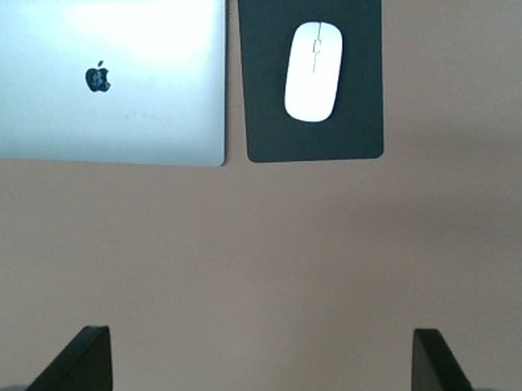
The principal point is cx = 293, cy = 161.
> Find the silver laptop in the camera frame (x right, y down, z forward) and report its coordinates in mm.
(-235, -107, 601)
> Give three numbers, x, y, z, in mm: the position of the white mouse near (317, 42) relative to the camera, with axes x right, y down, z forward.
(27, -135, 581)
